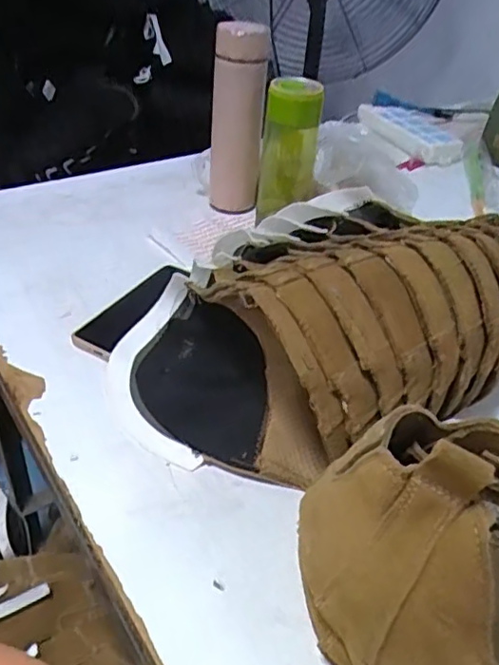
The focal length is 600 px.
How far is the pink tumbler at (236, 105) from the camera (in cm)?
74.9
